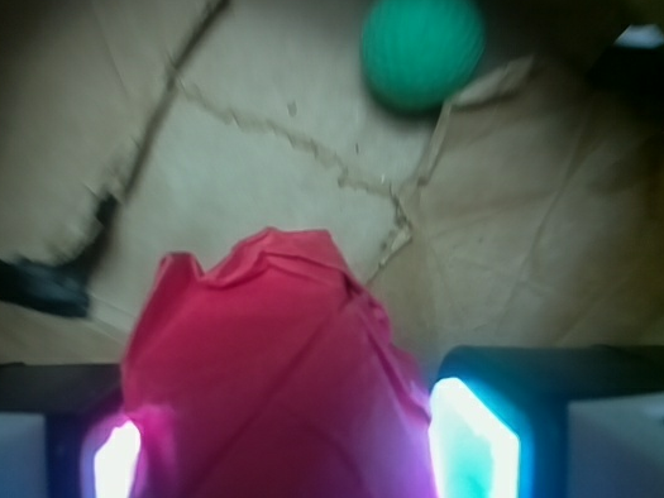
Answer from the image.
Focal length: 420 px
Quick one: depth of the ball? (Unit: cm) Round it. around 13 cm
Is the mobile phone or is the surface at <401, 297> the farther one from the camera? no mobile phone in view
